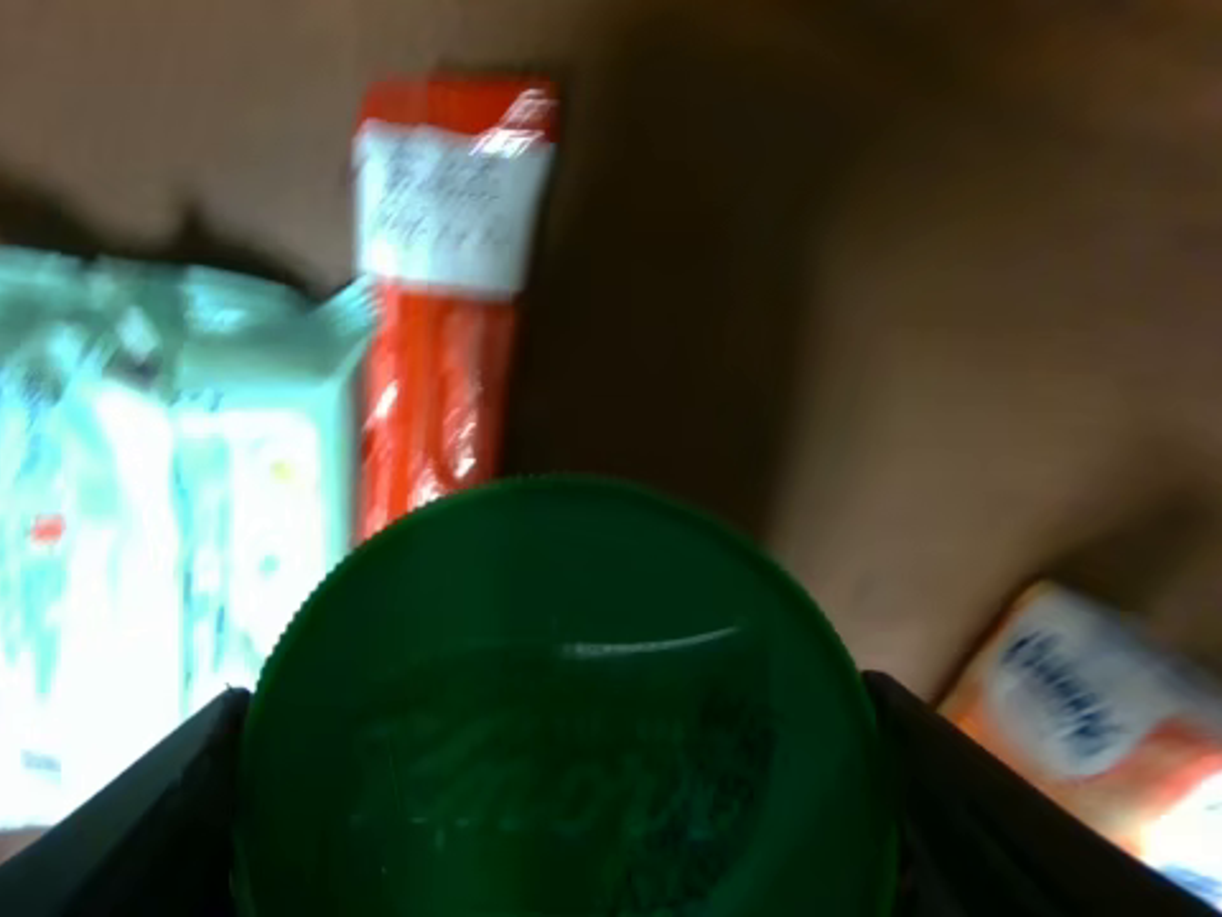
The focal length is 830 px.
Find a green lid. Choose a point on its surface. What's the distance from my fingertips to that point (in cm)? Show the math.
Where the fingertips would meet: pixel (540, 758), depth ≈ 9.5 cm
Green lid: pixel (563, 737), depth ≈ 7.6 cm
Forward = object depth − fingertip depth = 7.6 − 9.5 = -1.9 cm
Right of the fingertips ≈ 0.2 cm
Down from the fingertips ≈ -0.9 cm
Straight-line distance = √(forward² + right² + down²) = √((-1.9)² + 0.2² + (-0.9)²) = 2.1 cm
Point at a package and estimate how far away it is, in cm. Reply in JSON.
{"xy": [1129, 739], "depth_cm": 13.0}
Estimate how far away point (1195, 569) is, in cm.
16.4
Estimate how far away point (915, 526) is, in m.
0.164
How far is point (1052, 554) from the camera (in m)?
0.164
